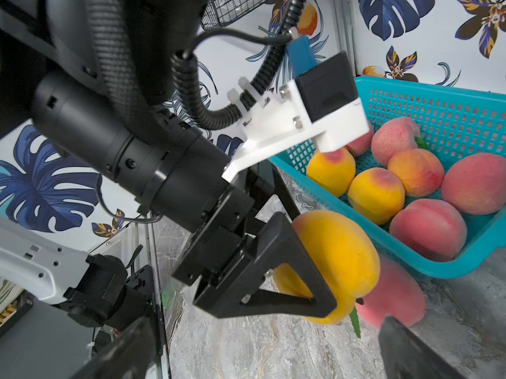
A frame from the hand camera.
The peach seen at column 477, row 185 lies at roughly 28.3 cm from the camera.
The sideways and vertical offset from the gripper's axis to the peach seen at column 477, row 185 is 25.4 cm right and 2.5 cm down.
